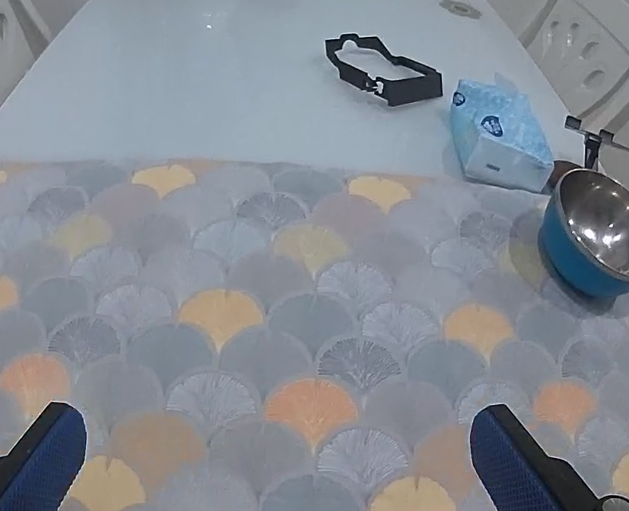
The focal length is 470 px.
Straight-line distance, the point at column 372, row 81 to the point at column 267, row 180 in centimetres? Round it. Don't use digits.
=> Twenty-one centimetres
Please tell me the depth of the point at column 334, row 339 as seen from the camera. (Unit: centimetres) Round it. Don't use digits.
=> Thirty-three centimetres
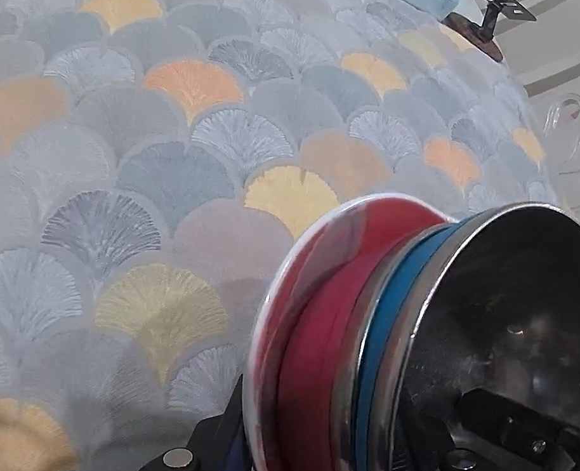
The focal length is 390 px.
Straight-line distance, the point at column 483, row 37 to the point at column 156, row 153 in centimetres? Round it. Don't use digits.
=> Forty-three centimetres
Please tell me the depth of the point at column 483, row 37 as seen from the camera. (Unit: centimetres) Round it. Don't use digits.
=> Forty centimetres
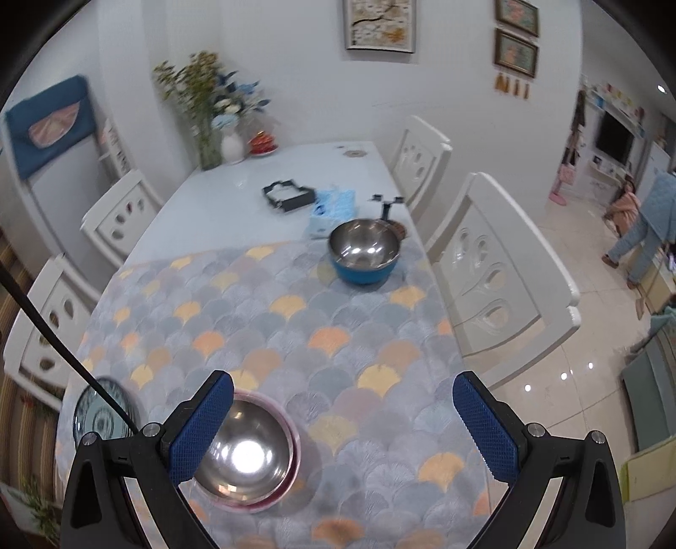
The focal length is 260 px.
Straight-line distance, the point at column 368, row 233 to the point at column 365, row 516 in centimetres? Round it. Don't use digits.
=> Forty-two centimetres
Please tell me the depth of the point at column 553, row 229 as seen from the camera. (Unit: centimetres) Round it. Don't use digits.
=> One hundred seventy-six centimetres
